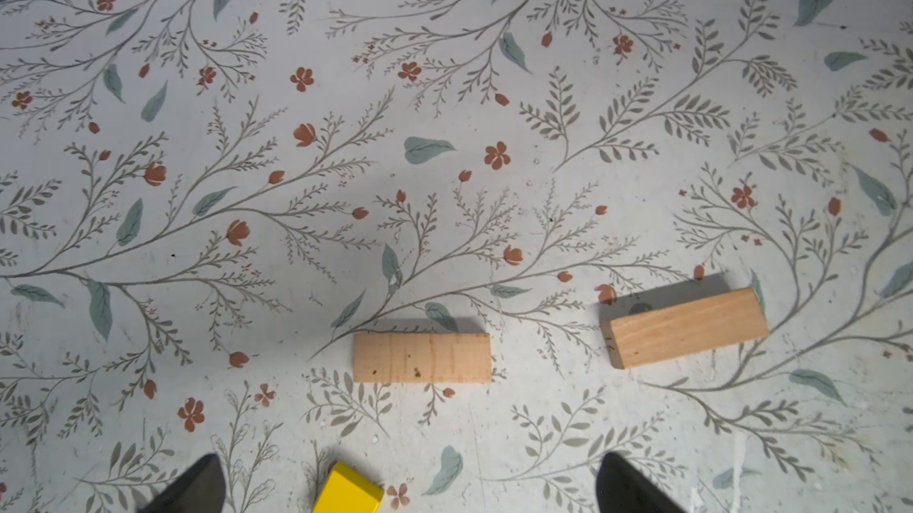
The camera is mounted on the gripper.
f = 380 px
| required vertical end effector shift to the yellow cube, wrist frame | down 11 centimetres |
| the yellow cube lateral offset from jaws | left 3 centimetres |
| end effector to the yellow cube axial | 6 centimetres |
